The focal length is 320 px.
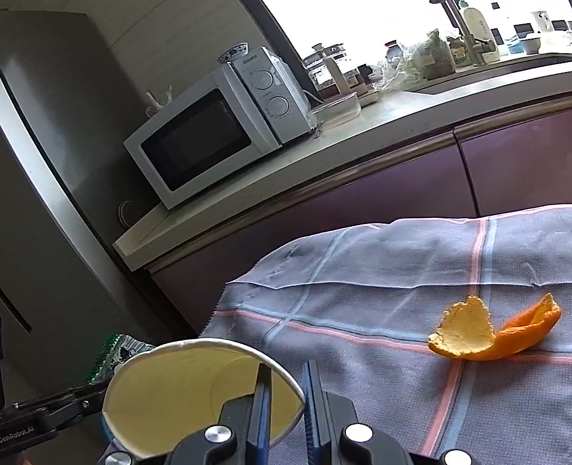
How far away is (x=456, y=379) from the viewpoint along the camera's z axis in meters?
0.163

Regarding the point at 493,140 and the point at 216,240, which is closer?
the point at 493,140

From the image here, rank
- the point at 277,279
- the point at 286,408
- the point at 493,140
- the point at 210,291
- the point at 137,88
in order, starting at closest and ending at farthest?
1. the point at 286,408
2. the point at 277,279
3. the point at 493,140
4. the point at 210,291
5. the point at 137,88

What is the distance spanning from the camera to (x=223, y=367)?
117mm

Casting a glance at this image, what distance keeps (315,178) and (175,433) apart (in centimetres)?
50.8

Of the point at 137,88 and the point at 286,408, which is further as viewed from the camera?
the point at 137,88

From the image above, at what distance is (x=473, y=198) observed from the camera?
20.98 inches

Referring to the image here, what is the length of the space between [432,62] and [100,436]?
6.530 feet

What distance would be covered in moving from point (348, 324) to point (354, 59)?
3.490ft

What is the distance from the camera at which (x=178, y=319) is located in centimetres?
80.1

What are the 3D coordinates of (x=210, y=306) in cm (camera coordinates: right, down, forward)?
(-18.0, 17.1, 73.2)

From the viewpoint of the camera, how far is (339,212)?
0.585 m

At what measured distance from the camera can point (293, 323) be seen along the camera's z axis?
0.282 meters

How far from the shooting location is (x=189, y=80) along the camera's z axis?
1034 mm

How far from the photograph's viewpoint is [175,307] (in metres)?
0.750

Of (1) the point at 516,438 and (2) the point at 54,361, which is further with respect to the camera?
(2) the point at 54,361

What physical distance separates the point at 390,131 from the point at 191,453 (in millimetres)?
538

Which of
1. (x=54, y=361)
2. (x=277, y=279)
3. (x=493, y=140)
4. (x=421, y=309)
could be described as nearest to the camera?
(x=421, y=309)

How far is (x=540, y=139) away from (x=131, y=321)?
3.113ft

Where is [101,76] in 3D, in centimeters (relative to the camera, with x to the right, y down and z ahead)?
(-61.8, -57.2, 89.2)

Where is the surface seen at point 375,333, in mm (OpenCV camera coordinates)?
(69, 75, 232)

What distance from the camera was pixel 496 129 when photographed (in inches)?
18.39

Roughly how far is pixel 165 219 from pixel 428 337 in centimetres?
78.3
